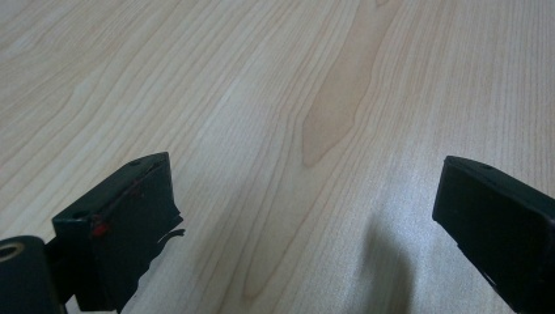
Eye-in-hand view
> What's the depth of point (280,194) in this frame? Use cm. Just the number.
12.1
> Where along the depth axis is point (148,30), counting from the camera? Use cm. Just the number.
17.5
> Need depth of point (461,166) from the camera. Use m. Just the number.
0.078
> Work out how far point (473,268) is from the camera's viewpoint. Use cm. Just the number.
10.6
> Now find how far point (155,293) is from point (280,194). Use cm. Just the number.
6.0
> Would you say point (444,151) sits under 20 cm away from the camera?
yes
